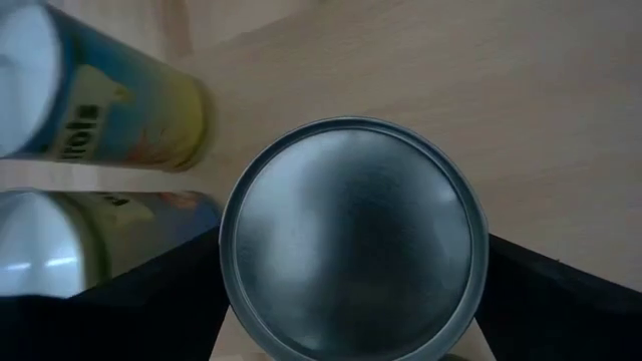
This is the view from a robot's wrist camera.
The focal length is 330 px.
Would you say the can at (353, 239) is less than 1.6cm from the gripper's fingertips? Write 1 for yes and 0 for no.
0
